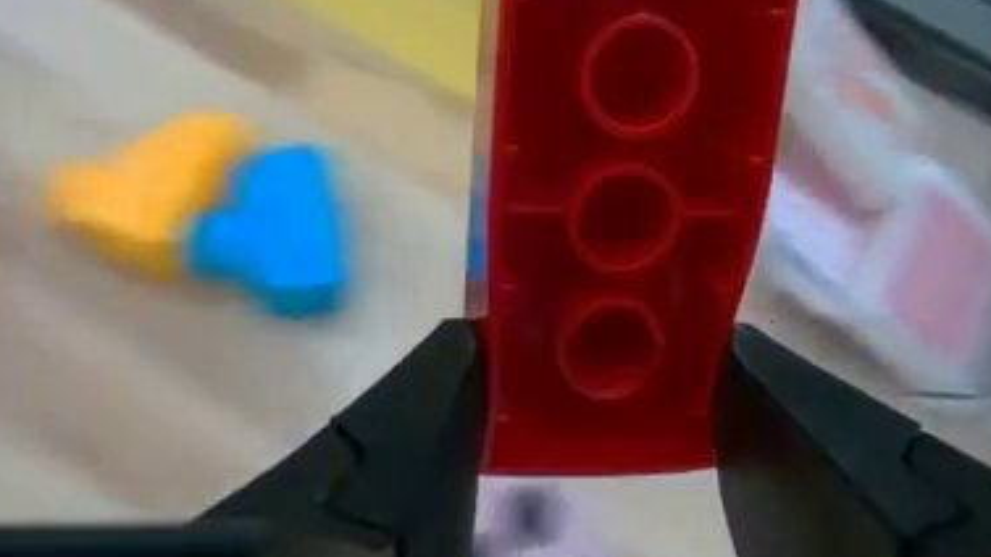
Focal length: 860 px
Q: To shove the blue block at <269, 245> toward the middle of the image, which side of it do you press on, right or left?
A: left
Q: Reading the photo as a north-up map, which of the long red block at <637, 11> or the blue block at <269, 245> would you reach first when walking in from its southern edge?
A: the blue block
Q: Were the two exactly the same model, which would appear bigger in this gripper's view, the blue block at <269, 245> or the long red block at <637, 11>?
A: the long red block
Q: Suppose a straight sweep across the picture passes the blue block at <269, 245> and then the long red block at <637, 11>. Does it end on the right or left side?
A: right
